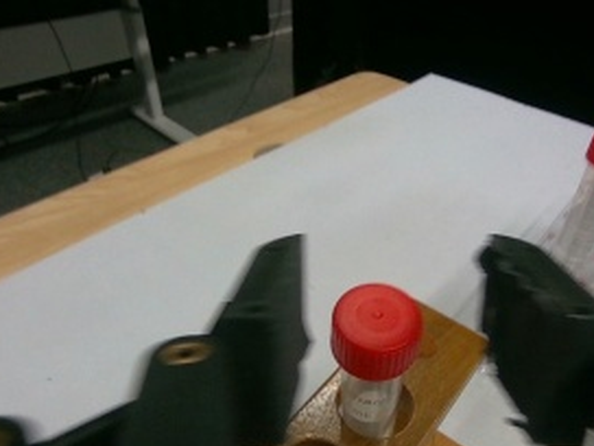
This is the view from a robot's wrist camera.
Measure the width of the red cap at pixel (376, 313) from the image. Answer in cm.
Roughly 1.9 centimetres.
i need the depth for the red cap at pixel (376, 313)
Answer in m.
About 0.107 metres.
